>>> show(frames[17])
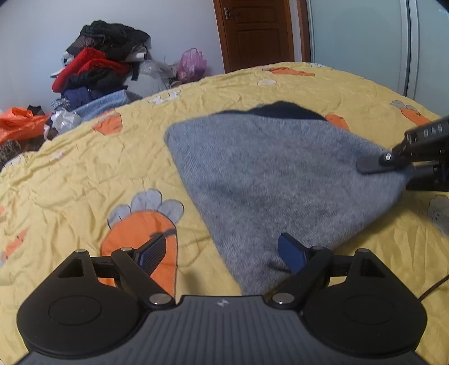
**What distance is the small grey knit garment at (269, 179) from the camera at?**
190 mm

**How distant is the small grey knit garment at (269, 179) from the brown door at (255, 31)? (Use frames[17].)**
2437 mm

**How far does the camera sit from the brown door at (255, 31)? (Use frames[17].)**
1866 mm

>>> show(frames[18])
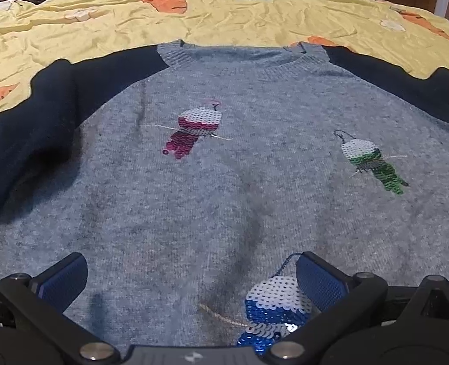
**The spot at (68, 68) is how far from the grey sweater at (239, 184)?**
220 mm

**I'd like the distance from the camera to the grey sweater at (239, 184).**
208 mm

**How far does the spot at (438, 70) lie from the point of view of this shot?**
337 mm

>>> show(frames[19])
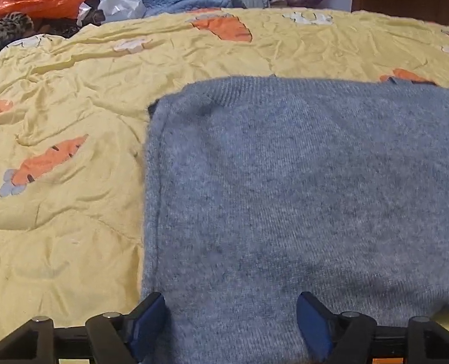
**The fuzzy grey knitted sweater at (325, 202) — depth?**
197 mm

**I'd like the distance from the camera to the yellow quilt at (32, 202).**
226 mm

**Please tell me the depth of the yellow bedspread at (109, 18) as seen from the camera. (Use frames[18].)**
463 mm

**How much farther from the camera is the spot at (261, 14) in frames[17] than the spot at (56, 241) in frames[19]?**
1537 mm

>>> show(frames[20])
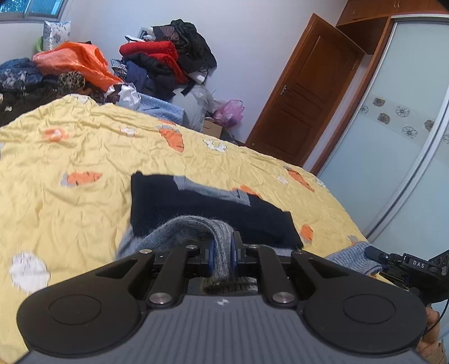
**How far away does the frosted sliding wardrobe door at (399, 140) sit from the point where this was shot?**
900 mm

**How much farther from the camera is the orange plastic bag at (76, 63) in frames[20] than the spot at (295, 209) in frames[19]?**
471 mm

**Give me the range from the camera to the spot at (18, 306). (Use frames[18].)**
67 mm

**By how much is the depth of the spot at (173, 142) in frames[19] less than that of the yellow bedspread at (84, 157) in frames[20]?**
184 mm

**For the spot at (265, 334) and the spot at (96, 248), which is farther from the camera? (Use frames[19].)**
the spot at (96, 248)

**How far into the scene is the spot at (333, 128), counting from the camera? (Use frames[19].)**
236 mm

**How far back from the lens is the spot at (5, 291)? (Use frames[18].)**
73 mm

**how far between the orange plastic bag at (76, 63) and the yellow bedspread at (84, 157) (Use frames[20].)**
661 mm

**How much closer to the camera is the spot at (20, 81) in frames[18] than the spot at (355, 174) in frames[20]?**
924 mm

